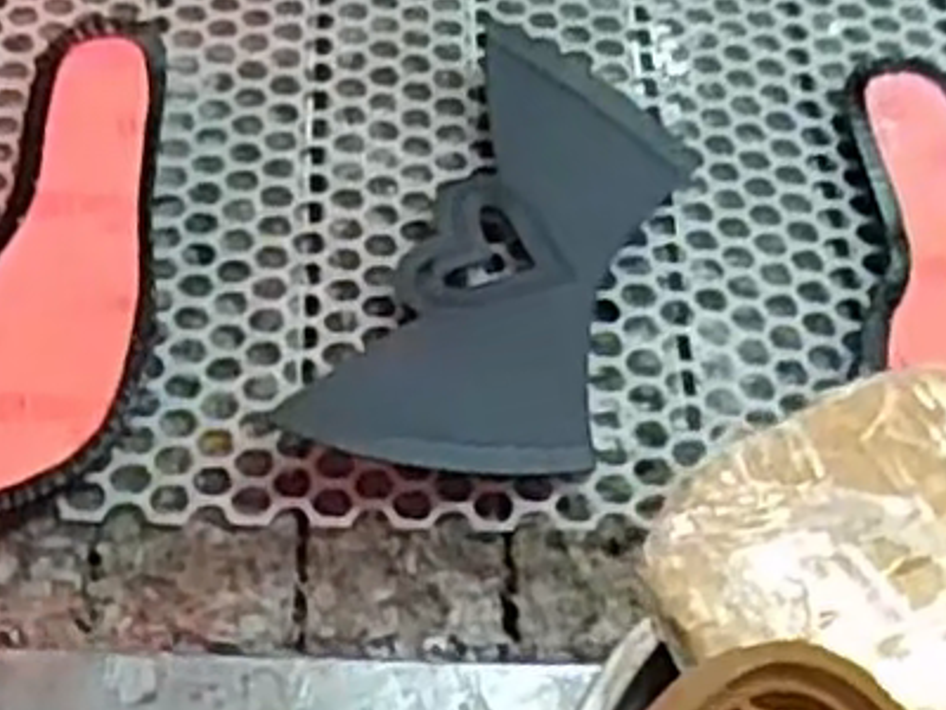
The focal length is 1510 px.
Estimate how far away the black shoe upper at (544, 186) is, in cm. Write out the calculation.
Edges: (585, 61), (365, 458)
True span ≈ 16.4 cm
Span in pixels = sqrt((585 - 365)^2 + (458 - 61)^2) = 454 px
Depth = focal length * true span / span in pixels = 1510 * 16.4 / 454 = 54.5 cm
